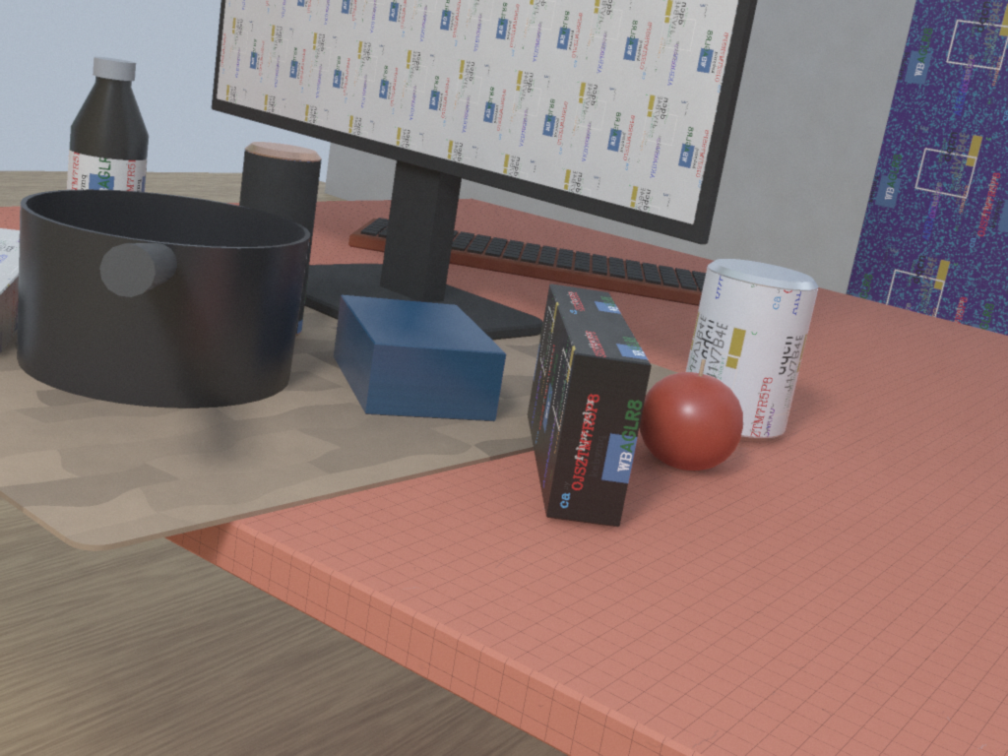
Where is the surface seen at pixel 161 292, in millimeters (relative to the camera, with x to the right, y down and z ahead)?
(-189, -47, 666)

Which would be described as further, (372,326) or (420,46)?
(420,46)

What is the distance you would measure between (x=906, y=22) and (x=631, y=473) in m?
3.93

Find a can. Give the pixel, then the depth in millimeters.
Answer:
[754,338], 783 millimeters

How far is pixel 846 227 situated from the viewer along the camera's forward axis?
4.41m

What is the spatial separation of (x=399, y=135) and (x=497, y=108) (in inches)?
4.44

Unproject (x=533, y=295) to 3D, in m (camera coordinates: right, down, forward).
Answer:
(0.028, -0.080, 1.174)

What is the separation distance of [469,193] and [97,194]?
4996 mm

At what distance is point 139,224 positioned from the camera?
2.656 feet

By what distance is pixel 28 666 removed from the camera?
167.7 centimetres

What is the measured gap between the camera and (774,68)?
455.1 cm

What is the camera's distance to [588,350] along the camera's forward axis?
0.60 m

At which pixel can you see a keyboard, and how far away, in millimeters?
[556, 265], 1266 millimeters

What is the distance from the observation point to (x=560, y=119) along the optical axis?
2.874 ft

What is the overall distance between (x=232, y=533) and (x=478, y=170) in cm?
45.5

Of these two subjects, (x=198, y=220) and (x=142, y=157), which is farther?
(x=142, y=157)

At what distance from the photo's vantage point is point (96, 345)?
2.209 feet

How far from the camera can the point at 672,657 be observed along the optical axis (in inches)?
19.69

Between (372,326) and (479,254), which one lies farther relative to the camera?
(479,254)
